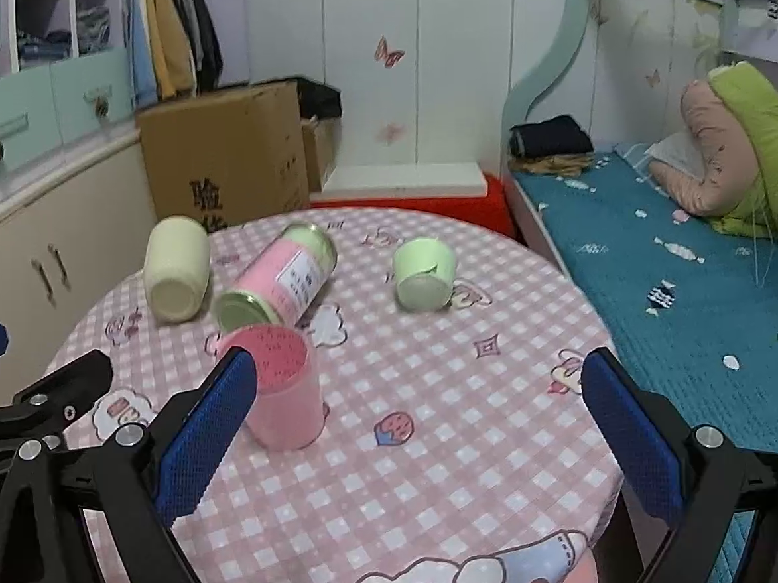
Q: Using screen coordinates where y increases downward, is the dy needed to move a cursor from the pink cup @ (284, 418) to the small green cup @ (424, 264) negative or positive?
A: negative
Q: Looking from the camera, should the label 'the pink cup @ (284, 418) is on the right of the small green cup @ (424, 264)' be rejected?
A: yes
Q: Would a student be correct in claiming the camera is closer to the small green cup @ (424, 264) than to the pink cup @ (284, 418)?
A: no
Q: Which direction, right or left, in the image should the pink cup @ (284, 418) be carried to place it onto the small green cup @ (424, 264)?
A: right
